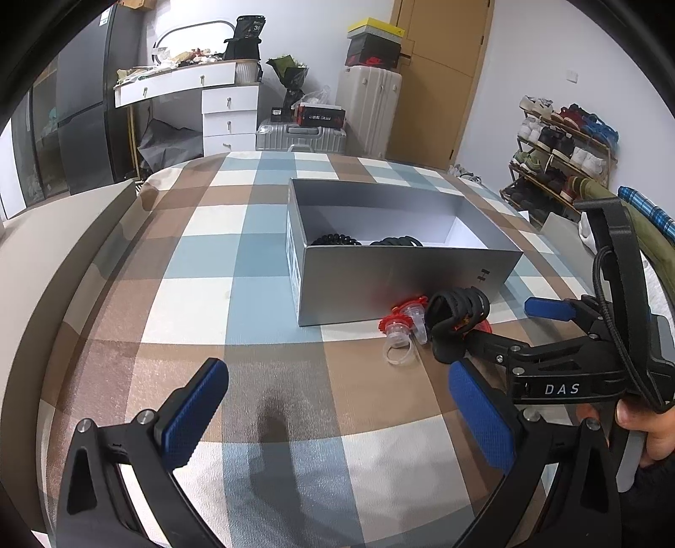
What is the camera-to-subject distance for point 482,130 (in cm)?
165.3

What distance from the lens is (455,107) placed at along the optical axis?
1693 mm

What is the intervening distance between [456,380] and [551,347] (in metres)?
0.075

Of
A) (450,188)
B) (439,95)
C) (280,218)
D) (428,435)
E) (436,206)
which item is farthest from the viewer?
(439,95)

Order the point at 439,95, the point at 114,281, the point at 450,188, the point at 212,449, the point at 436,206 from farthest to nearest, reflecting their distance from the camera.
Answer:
1. the point at 439,95
2. the point at 450,188
3. the point at 436,206
4. the point at 114,281
5. the point at 212,449

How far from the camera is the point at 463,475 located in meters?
0.108

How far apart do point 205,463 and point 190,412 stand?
0.185ft

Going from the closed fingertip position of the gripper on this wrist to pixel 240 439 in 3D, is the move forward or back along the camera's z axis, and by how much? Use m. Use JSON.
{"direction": "back", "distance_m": 0.019}

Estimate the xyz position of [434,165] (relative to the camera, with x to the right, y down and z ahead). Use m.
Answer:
(0.899, -1.140, 2.099)

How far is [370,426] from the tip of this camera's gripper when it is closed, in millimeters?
46

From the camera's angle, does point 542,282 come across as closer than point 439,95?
Yes

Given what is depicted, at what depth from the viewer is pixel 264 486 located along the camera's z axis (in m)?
0.096

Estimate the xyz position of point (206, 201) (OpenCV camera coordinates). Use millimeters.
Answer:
(-161, -106, 278)

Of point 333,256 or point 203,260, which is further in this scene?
point 203,260

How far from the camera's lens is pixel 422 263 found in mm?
157

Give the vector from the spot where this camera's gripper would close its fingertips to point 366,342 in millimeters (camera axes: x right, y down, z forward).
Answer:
(20, 2, 41)

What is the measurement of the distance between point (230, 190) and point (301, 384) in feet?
0.905

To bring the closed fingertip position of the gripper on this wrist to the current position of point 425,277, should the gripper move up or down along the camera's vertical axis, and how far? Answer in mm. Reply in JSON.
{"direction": "up", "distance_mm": 42}

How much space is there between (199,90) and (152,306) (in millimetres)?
1566

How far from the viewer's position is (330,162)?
17.06 inches

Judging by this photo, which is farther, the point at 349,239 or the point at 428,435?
the point at 349,239

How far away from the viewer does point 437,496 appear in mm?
99

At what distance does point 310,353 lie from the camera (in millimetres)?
159

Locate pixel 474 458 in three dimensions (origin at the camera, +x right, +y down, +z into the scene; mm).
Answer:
(83, 104, 116)

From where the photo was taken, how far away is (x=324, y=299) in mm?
159

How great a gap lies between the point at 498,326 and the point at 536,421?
0.167 meters

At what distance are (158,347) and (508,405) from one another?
0.188 metres
